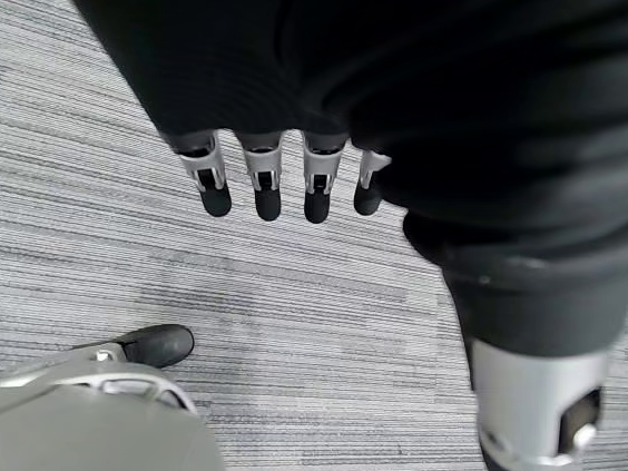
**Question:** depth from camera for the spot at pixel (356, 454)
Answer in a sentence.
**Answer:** Along the camera's viewing axis, the spot at pixel (356, 454) is 67.9 centimetres out.

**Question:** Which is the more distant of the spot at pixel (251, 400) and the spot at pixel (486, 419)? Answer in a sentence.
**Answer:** Depth comparison of the spot at pixel (251, 400) and the spot at pixel (486, 419): the farther is the spot at pixel (251, 400).

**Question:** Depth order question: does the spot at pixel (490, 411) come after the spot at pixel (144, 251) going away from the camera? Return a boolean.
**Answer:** false

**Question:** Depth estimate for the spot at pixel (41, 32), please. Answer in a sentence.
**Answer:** The spot at pixel (41, 32) is at a depth of 58.5 centimetres.

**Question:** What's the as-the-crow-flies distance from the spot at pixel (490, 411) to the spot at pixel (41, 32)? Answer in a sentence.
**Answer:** The real-world distance between the spot at pixel (490, 411) and the spot at pixel (41, 32) is approximately 79.7 centimetres.

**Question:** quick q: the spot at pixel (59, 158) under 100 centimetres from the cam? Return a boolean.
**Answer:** true

